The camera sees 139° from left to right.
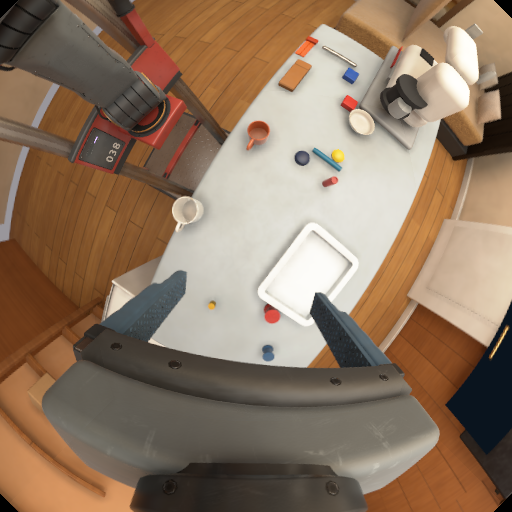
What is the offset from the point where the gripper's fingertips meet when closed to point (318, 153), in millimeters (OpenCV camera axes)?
(208, -369, 402)

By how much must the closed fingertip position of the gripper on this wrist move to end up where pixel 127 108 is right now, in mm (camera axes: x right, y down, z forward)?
(-288, -375, 130)

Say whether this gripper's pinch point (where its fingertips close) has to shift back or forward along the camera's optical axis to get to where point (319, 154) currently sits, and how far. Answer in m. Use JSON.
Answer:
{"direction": "forward", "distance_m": 0.403}

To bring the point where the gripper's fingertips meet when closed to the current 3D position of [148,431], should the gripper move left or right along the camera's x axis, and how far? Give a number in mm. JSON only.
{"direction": "left", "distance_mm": 20}

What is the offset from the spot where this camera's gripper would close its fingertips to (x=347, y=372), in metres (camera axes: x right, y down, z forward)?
(0.043, 0.010, -0.134)

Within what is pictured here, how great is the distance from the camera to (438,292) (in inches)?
47.70

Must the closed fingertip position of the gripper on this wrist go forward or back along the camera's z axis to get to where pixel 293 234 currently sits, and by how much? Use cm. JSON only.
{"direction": "forward", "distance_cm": 47.1}

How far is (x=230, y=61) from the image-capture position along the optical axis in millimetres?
1163

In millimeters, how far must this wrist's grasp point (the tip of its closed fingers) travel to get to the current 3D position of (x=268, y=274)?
466

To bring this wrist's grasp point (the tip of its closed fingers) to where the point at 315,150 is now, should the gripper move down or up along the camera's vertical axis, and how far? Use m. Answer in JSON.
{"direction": "up", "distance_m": 0.379}

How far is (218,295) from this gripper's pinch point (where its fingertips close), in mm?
532

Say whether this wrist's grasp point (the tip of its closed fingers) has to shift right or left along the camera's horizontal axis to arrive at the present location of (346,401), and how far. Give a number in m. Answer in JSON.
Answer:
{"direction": "right", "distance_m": 0.037}

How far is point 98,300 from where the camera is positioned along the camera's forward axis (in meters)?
1.29

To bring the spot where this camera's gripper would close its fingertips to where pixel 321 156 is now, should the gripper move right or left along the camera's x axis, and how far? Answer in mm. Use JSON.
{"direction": "right", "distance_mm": 219}

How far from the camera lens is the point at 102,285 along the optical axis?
150.2 centimetres

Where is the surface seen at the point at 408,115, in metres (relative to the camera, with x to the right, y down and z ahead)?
(0.509, -0.469, 0.460)

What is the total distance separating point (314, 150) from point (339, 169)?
10.3 cm

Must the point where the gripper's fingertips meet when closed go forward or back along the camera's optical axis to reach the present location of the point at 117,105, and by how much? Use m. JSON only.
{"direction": "forward", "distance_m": 0.113}
